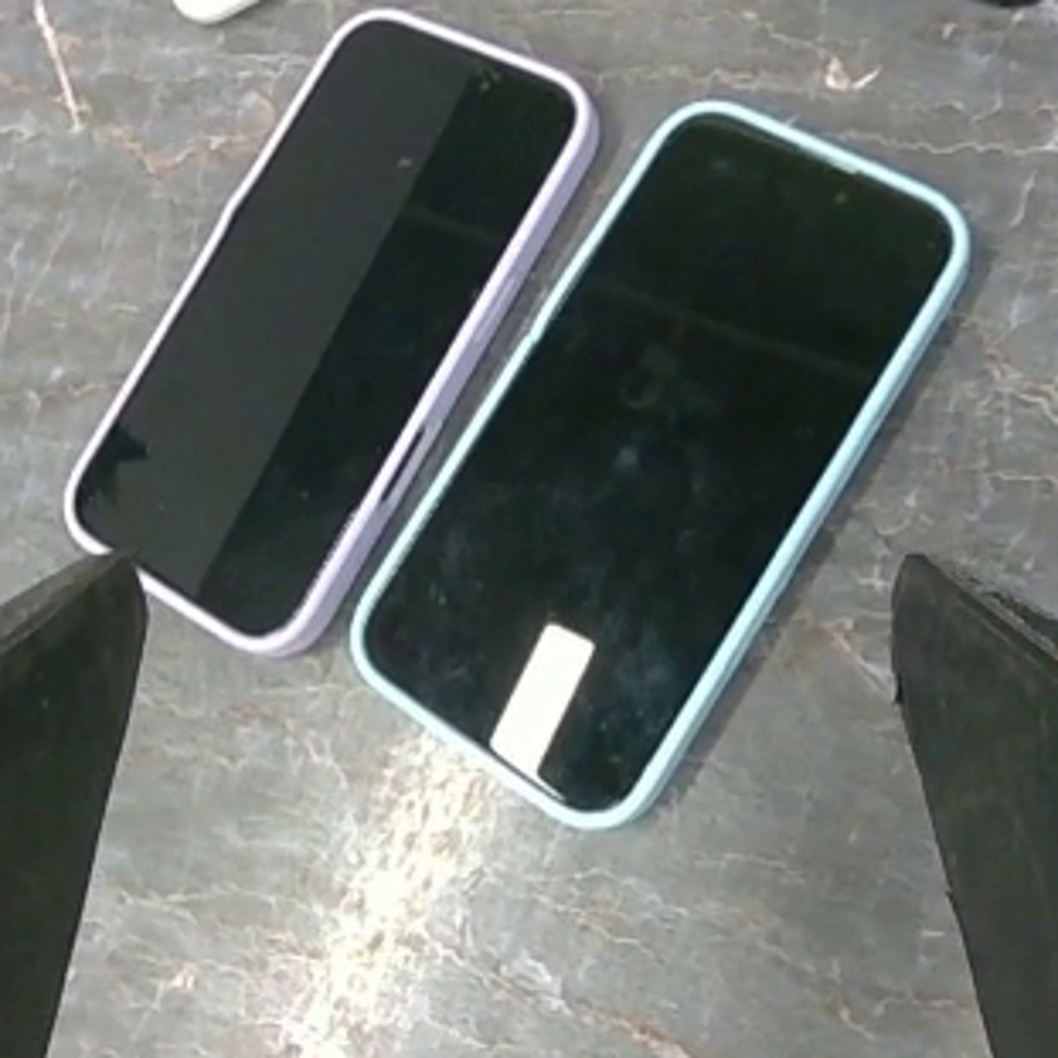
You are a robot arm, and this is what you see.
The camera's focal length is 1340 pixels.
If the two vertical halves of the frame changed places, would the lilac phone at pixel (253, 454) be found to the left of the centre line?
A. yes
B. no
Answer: B
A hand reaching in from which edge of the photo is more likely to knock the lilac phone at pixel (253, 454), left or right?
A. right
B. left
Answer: B
